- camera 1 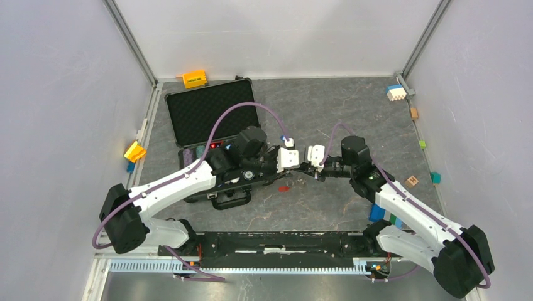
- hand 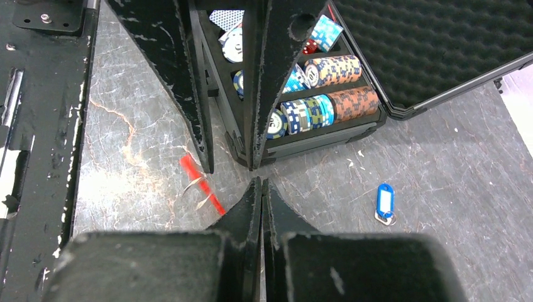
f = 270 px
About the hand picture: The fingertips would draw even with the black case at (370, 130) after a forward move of 17 centimeters.
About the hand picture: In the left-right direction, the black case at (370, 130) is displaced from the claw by 14 centimeters to the right.
